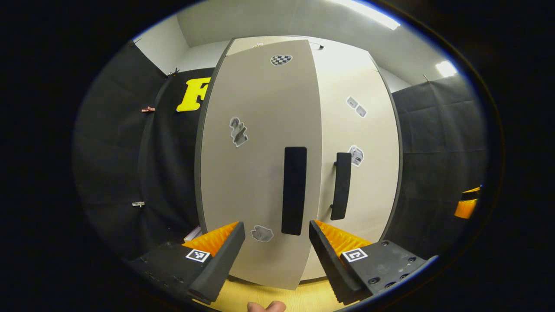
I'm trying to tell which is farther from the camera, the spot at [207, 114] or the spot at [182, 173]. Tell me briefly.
That would be the spot at [182, 173].

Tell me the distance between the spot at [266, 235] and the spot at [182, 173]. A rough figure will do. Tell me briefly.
approx 74 cm

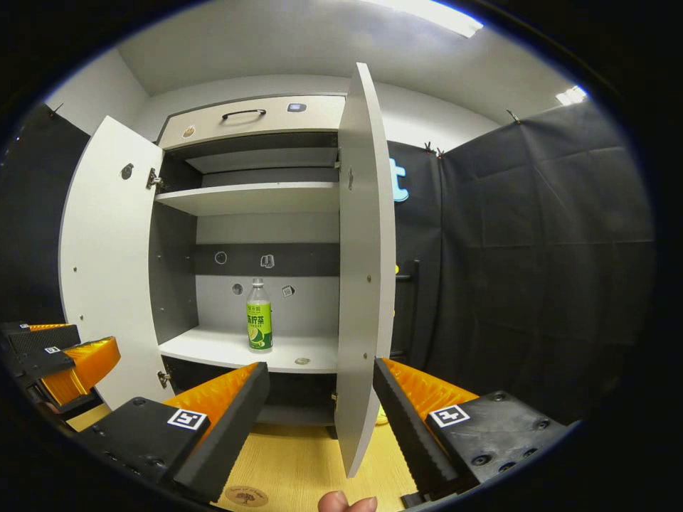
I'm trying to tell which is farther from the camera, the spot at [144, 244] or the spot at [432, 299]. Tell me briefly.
That would be the spot at [432, 299].

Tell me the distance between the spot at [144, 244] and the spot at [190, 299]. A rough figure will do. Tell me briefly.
approx 33 cm

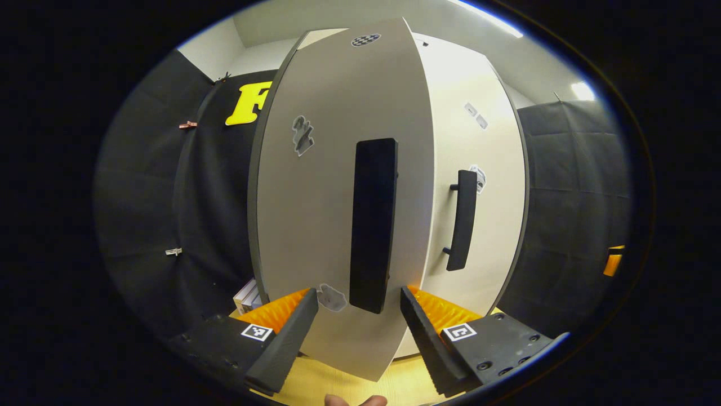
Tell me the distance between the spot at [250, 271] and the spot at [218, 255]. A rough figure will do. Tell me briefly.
approx 19 cm

